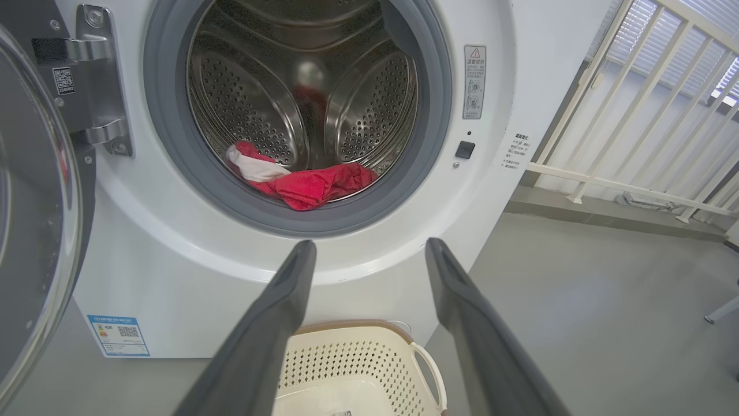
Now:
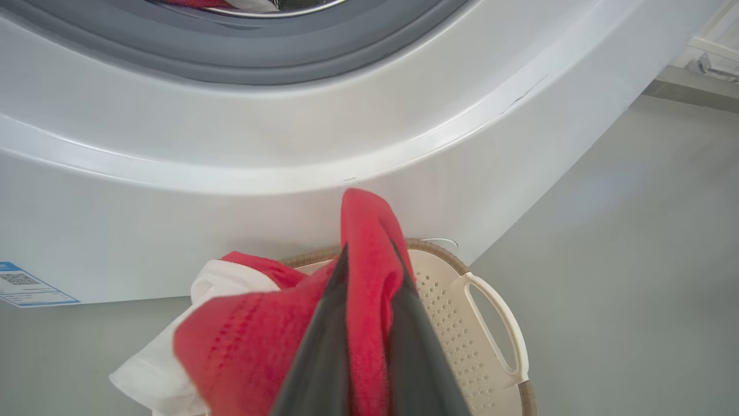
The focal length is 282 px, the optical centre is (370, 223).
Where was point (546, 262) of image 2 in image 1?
hidden
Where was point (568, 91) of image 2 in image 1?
[464, 240]
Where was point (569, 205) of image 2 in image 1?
[518, 312]
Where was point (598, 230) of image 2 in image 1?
[543, 333]
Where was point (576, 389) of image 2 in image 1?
out of view
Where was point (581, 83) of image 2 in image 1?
[469, 237]
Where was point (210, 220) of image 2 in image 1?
hidden
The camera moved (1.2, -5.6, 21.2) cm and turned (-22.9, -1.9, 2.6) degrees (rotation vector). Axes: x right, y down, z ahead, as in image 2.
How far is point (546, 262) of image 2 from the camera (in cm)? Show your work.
In image 1: hidden, so can't triangulate
Estimated depth ≈ 55.2 cm
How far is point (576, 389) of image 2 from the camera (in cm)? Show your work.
In image 1: out of view, so can't triangulate
Estimated depth ≈ 42.0 cm
